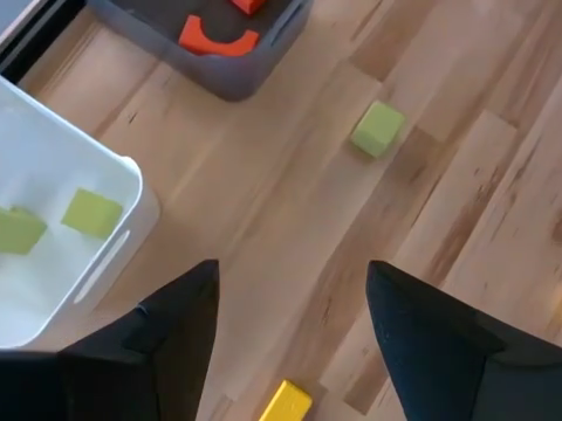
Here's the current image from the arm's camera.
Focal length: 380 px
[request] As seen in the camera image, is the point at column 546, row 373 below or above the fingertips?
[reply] below
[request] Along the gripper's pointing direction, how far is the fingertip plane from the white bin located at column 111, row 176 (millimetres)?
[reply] roughly 217 mm
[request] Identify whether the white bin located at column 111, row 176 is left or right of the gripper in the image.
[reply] left
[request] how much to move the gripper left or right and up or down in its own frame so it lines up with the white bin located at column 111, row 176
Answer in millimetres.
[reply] left 142 mm, down 24 mm
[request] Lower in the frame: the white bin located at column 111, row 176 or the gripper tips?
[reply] the gripper tips
